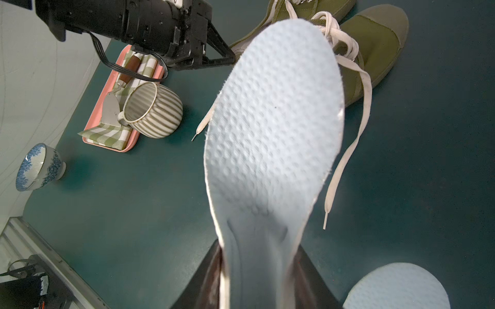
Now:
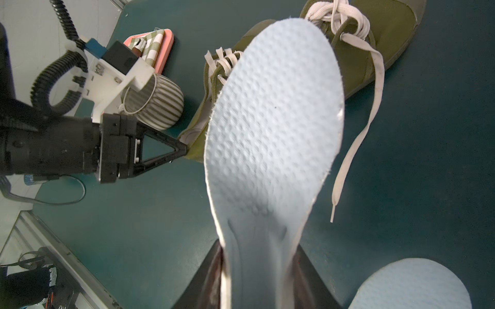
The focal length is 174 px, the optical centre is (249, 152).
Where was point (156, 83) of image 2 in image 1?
[157, 92]
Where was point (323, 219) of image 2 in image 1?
[316, 225]
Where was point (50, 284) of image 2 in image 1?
[41, 293]
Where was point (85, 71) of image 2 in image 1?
moved
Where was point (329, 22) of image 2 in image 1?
hidden
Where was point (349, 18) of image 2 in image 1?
[339, 41]
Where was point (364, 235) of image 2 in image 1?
[354, 241]
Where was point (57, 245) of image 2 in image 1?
[48, 252]
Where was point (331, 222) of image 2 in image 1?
[324, 229]
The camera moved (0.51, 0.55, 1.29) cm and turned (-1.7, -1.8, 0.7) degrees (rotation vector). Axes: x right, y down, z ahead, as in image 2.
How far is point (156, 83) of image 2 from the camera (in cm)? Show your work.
Same point in image 1: (157, 92)
Lens distortion: small
Corrected for the turn = (157, 92) rotated by (1.7, 1.8, -0.7) degrees = (162, 88)
Parallax in x = 162 - 156 = 6 px, too small to triangulate
Depth ~ 31.7 cm
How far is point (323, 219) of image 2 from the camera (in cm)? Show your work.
Same point in image 1: (316, 225)
Lens distortion: small
Corrected for the turn = (316, 225) rotated by (1.7, 1.8, -0.7) degrees = (322, 219)
Parallax in x = 322 - 323 = -1 px, too small to triangulate
Depth ~ 23.1 cm
